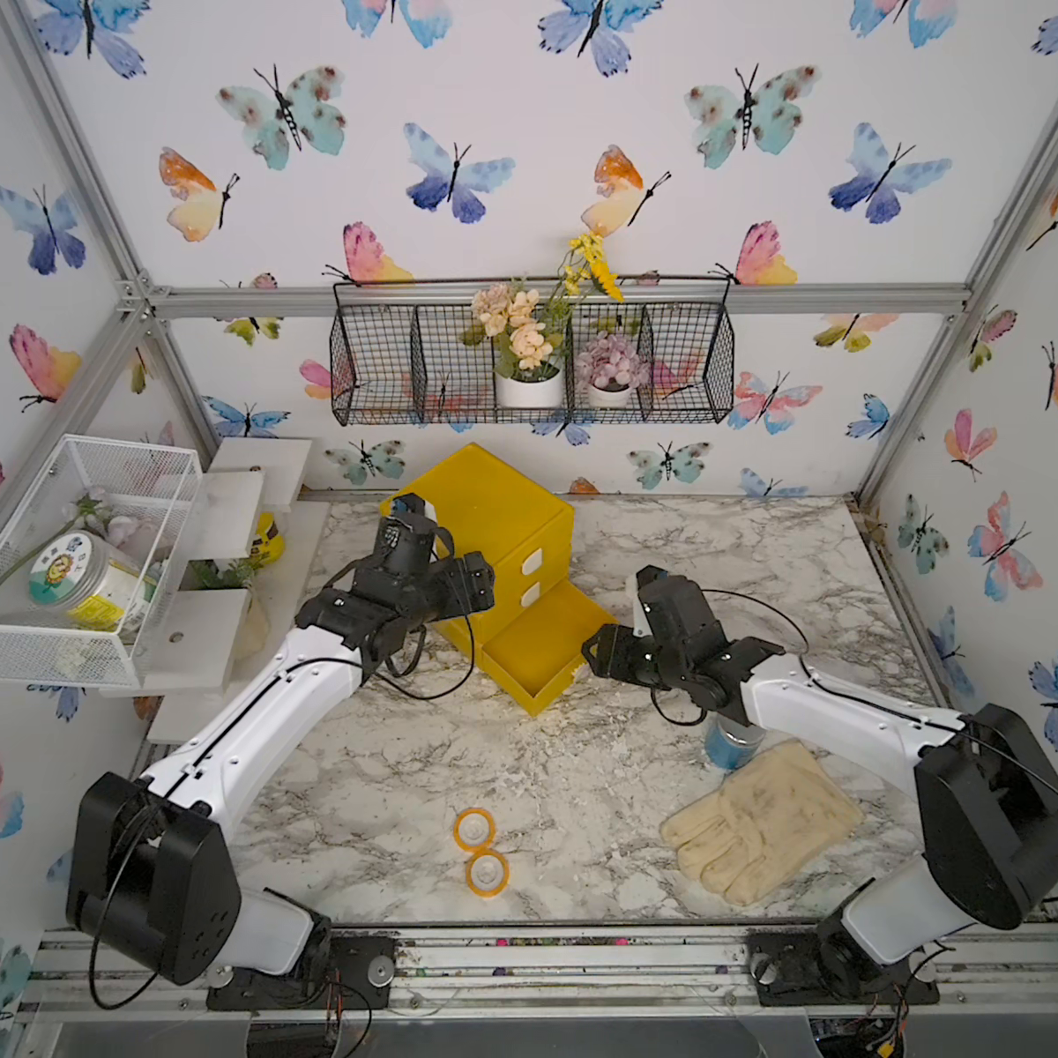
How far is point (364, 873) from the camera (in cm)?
82.8
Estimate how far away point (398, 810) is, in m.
0.877
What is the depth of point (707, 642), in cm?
69.6
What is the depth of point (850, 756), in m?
0.543
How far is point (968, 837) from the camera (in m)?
0.445
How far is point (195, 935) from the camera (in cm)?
42.6
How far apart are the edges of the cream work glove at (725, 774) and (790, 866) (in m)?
0.129
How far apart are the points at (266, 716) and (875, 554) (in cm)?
109.7
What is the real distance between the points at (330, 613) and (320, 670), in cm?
6.7
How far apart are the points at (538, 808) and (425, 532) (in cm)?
44.3
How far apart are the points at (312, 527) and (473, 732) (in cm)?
48.4
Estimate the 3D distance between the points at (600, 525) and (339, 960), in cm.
76.7
